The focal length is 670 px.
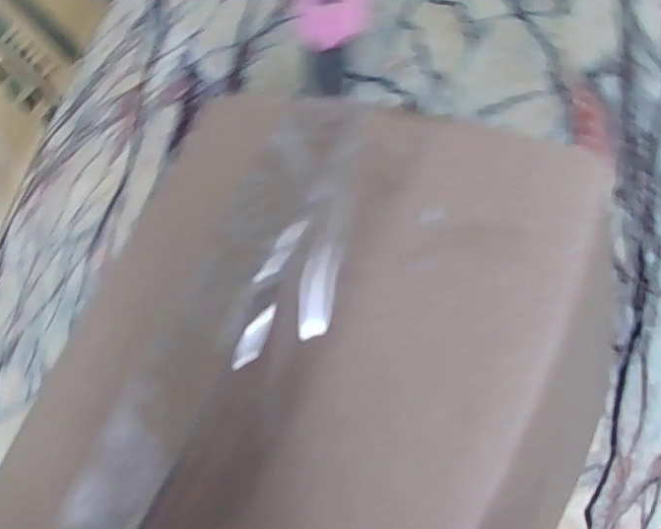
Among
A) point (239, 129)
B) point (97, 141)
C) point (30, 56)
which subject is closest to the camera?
point (239, 129)

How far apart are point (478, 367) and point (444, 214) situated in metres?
0.04

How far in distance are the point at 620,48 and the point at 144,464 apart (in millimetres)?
362

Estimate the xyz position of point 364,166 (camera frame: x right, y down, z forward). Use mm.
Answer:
(9, -25, 166)

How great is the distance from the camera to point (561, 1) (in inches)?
15.82

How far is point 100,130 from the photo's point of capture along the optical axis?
55.4 cm

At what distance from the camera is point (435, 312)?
0.461 ft

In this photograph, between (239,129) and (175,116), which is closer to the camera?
(239,129)

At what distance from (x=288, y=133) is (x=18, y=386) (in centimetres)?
35.3

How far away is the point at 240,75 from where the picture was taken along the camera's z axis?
0.50 meters

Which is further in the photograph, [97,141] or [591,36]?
[97,141]

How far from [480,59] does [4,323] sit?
16.04 inches

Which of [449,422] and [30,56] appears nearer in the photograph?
[449,422]

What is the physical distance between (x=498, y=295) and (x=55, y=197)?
0.48 metres

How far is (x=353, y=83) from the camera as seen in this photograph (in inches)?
17.44

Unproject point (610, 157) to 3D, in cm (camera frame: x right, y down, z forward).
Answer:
(15.4, -5.9, 33.1)

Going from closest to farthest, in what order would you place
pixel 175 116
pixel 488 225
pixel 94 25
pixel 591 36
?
pixel 488 225
pixel 591 36
pixel 175 116
pixel 94 25

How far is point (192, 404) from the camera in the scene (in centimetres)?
15.2

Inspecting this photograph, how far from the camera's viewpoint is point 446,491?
0.402ft

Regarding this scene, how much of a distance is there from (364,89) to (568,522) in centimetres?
30.1

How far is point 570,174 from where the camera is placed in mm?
144

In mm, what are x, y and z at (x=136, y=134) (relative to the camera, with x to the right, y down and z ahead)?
(-158, -109, 523)

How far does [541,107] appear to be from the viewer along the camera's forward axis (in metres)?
0.37
